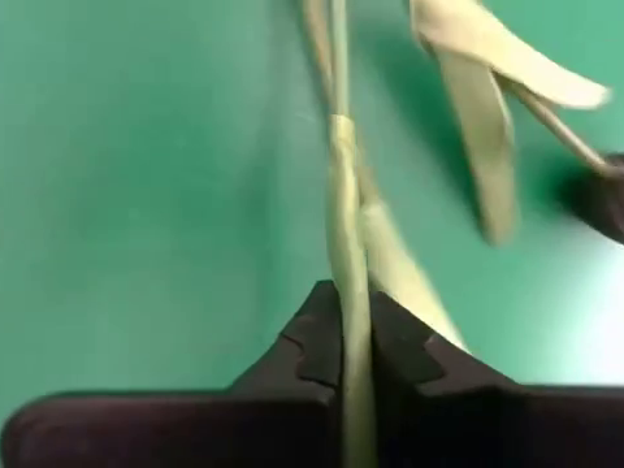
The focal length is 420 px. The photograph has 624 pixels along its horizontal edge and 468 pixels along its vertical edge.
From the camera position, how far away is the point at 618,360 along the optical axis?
0.21m

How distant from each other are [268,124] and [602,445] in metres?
0.12

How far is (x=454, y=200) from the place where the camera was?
163 millimetres

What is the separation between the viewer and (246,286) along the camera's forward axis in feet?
0.49

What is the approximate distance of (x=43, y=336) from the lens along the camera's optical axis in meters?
0.13

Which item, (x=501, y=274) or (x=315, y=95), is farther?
(x=501, y=274)

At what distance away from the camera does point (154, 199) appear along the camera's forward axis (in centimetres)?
13.2

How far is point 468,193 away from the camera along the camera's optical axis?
0.16m

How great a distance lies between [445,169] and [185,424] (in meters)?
0.14

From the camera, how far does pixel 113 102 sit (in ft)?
0.40

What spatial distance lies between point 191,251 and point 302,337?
78 millimetres

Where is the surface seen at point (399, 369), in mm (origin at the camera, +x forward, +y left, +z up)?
(64, -13, -21)

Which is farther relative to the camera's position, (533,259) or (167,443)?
(533,259)

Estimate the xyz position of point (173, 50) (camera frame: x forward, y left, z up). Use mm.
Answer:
(122, 41, 54)

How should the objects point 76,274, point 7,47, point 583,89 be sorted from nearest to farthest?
point 7,47 < point 76,274 < point 583,89

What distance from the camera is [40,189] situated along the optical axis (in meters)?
0.12

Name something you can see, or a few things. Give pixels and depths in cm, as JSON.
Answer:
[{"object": "tulip", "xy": [350, 195], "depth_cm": 10.4}]
